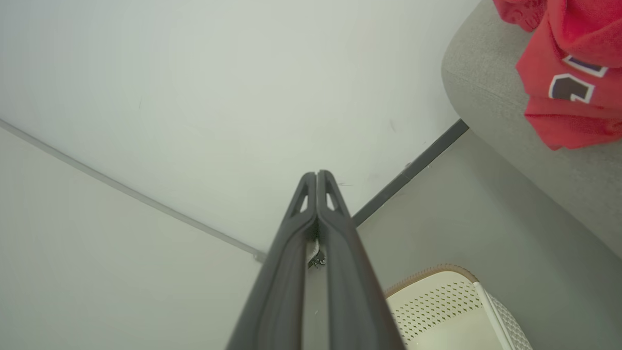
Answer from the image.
estimated depth of pixel <445, 166> - 81.4 cm
foreground pick, pixel <409, 148> vs pixel <573, 87> - Pixel <573, 87>
proximity winner pixel <138, 341> vs pixel <191, 262> - Pixel <138, 341>
pixel <316, 138> distance from lens - 82.8 cm
estimated depth of pixel <302, 110> - 78.2 cm
